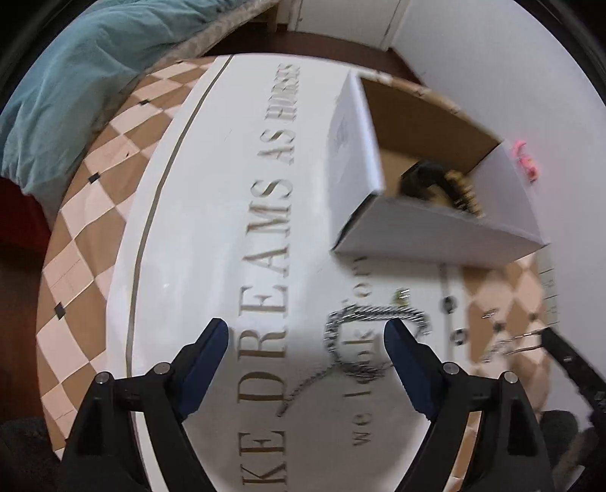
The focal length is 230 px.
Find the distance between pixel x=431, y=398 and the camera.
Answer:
6 cm
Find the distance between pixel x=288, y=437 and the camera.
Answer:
11 cm
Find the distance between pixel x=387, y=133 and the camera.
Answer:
18 cm
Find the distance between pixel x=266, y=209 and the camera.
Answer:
16 cm
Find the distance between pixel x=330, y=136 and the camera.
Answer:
18 cm
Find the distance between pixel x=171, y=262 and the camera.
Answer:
13 cm
